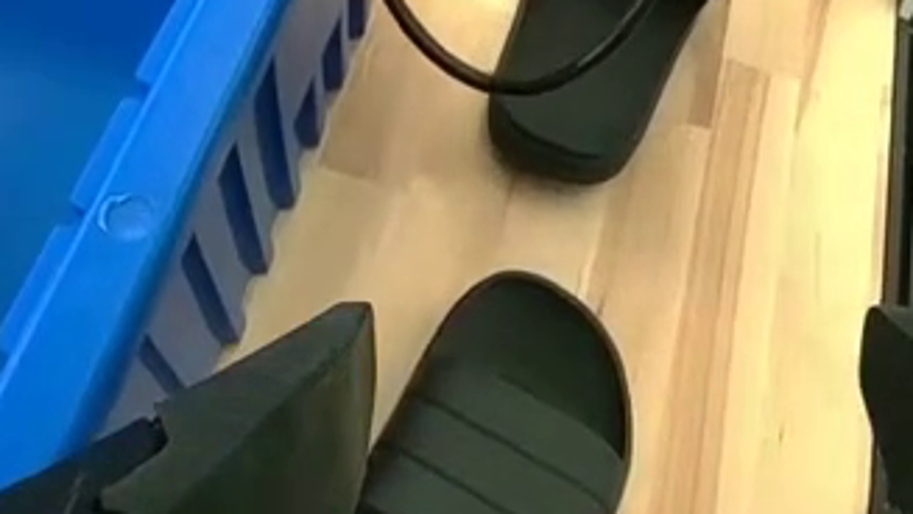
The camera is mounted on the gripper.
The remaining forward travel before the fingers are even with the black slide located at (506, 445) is 0.172m.
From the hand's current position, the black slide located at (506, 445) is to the left.
